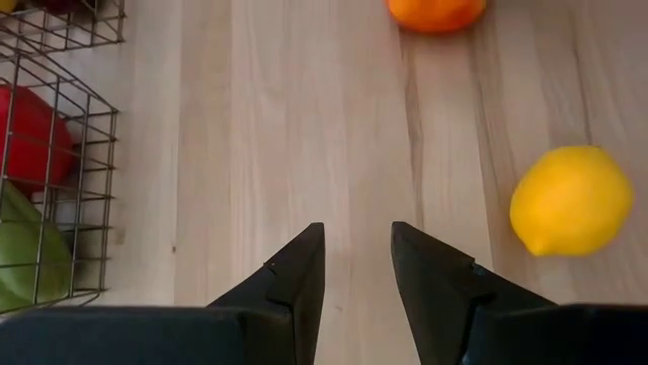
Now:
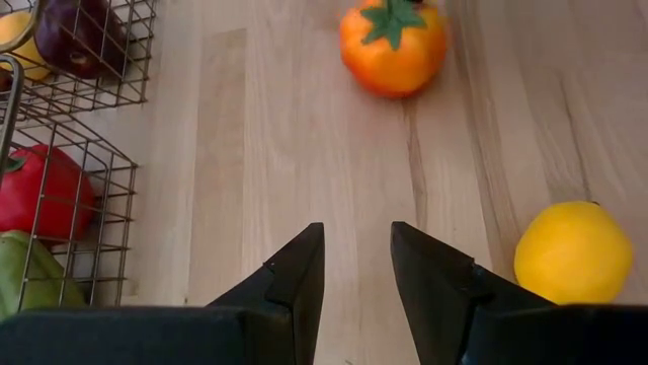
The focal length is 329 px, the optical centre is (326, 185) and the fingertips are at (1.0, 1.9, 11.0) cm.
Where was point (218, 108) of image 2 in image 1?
[202, 49]
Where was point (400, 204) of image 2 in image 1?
[394, 150]
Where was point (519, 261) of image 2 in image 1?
[516, 207]
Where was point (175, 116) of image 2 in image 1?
[157, 57]
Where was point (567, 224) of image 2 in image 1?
[567, 169]
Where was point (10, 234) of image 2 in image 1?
out of view
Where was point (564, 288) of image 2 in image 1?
[561, 234]
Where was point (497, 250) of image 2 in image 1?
[493, 197]
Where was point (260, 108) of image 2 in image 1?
[248, 48]
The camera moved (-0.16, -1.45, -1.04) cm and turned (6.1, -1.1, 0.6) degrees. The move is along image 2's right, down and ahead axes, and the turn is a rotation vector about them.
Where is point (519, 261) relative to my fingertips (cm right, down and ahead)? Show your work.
Same point in image 1: (516, 207)
Lens distortion: small
With the camera's turn undone = (516, 207) rotated by (-6.1, 1.1, -0.6) degrees = (527, 241)
Shift in y = 241 - 261 = -20 px
Pixels from centre = 241 - 185 = 56 px
Depth = (focal length * move down - pixels from centre * move ahead) / shift = (329 * (-1.45) - 56 * (-1.04)) / (-20) = (-477.05 - (-58.24)) / (-20) = -418.81 / (-20) = 20.9 cm
Right of the camera: about 12.4 cm
Down from the camera: about 4.9 cm
From the fingertips = (right, down, depth) - fingertips = (12.4, 4.9, 20.9) - (1.0, 1.9, 11.0) = (11.4, 3.0, 9.9) cm
Between the fingers? no
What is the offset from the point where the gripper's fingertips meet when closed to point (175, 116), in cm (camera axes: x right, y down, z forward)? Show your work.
Same point in image 1: (157, 57)
Lens distortion: small
With the camera's turn undone = (157, 57) rotated by (-6.1, 1.1, -0.6) degrees = (169, 98)
Shift in y = 98 - 116 = -18 px
Pixels from centre = 98 - 185 = -87 px
Depth = (focal length * move down - pixels from centre * move ahead) / shift = (329 * (-1.45) - (-87) * (-1.04)) / (-18) = (-477.05 - 90.48) / (-18) = -567.53 / (-18) = 31.5 cm
Right of the camera = (x - centre x) * depth / focal length = (175 - 326) * 31.5 / 329 = -14.5 cm
Down from the camera = (y - centre y) * depth / focal length = (116 - 185) * 31.5 / 329 = -6.6 cm
From the fingertips = (right, down, depth) - fingertips = (-14.5, -6.6, 31.5) - (1.0, 1.9, 11.0) = (-15.5, -8.5, 20.5) cm
Between the fingers? no
